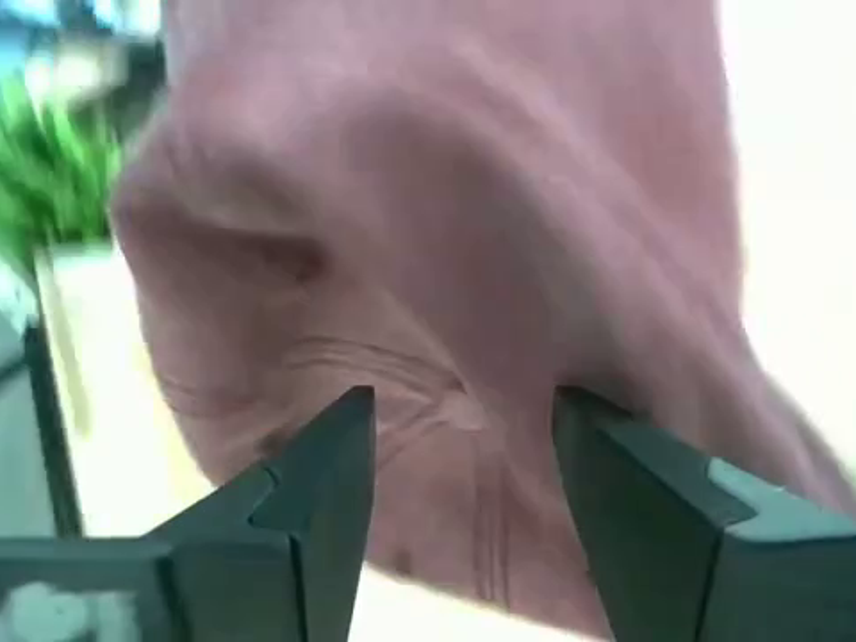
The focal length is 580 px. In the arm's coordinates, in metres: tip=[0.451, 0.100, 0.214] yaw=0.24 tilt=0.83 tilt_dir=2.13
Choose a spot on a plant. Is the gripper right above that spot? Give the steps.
Plant: at (25, 157)
Going straight down, the gripper lands at: (580, 524)
Offset right in the picture ≈ -0.276 m
Offset up in the picture ≈ 0.191 m
Picture right, in the arm's axes = (cos(yaw), sin(yaw)) = (cos(0.24), sin(0.24)) = (0.971, 0.238)
Picture up, in the arm's axes = (-sin(yaw), cos(yaw)) = (-0.238, 0.971)
Move = offset right × picture right + offset up × picture up = -0.276 × (0.971, 0.238) + 0.191 × (-0.238, 0.971) = (-0.313, 0.120) m
Goal = tip + move = (0.451, 0.100) + (-0.313, 0.120) = (0.138, 0.220) m
Length of the move = √((-0.313)² + 0.120²) = 0.335 m
Lined up (within 0.02 m)? 0.335 ≥ 0.02, so no
